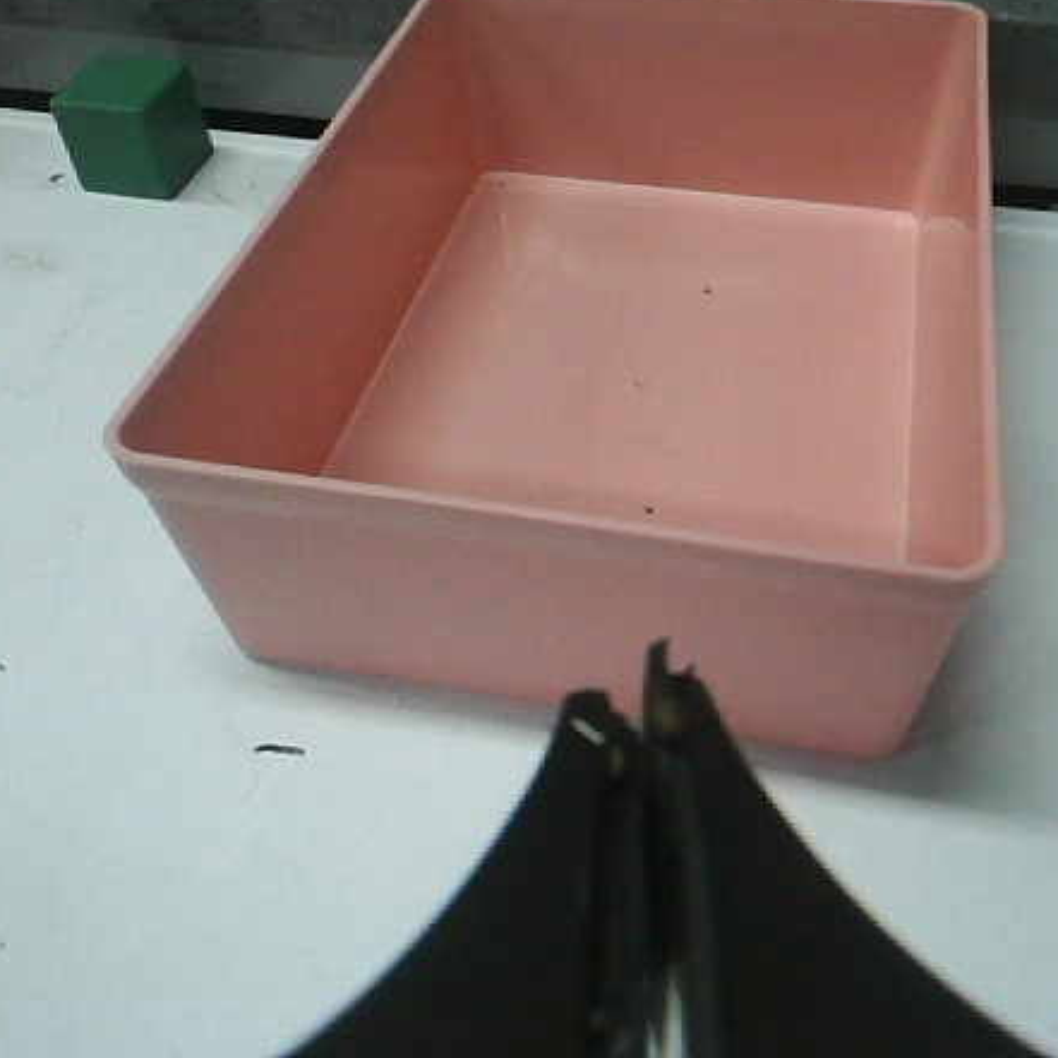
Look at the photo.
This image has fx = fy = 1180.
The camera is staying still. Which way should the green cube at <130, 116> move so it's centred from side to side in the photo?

right

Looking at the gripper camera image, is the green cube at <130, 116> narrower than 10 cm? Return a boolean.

true

